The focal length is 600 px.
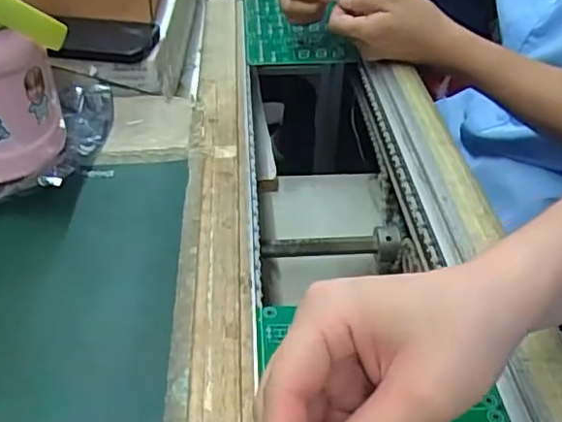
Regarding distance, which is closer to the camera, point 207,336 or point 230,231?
point 207,336

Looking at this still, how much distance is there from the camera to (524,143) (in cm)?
70.8

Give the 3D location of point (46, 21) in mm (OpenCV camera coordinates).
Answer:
(-168, -136, 427)

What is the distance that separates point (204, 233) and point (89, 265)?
3.10 inches

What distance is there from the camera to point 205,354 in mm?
329

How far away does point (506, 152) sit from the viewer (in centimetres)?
74.4

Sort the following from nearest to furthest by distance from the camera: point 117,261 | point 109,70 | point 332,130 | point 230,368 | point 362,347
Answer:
point 362,347 < point 230,368 < point 117,261 < point 109,70 < point 332,130

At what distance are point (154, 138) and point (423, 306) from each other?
0.340 meters

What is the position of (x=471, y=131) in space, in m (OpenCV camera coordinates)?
(0.245, -0.102, 0.789)

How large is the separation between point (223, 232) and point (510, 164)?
467mm

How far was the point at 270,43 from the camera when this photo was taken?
67.7 cm

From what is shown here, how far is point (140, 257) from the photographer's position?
39.1cm

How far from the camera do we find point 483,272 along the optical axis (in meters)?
0.243

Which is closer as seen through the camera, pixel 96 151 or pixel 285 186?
pixel 96 151

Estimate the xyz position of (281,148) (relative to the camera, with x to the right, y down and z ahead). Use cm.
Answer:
(0.0, -17.5, 170.8)

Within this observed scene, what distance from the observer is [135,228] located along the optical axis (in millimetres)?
414

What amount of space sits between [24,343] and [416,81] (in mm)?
423

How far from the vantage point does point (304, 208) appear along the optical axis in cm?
62.4

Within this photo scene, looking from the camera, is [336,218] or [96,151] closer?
[96,151]

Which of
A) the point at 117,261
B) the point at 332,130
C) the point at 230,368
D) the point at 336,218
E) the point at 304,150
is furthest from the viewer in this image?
the point at 304,150

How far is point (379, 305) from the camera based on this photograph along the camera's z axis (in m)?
0.225

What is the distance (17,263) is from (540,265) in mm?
301

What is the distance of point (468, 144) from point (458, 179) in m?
0.372
